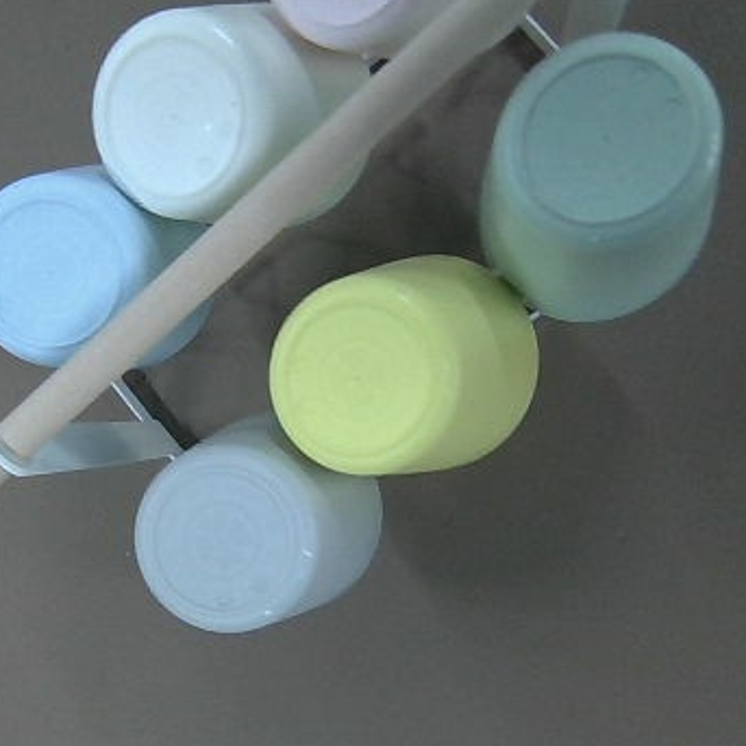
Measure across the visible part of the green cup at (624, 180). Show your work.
True size ≈ 6.0 cm
Opposite edges: (488, 161), (716, 193)
Apparent size = √((716 − 488)² + (193 − 161)²) = 230 px
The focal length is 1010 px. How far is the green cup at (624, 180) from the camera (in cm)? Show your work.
Depth = focal length × true size ÷ apparent size = 1010 × 6.0 ÷ 230 = 26.3 cm
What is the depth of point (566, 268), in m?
0.289
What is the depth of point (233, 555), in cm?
29.7
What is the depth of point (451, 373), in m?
0.277
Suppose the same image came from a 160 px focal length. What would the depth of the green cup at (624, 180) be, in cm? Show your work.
Depth = focal length × true size ÷ apparent size = 160 × 6.0 ÷ 230 = 4.2 cm
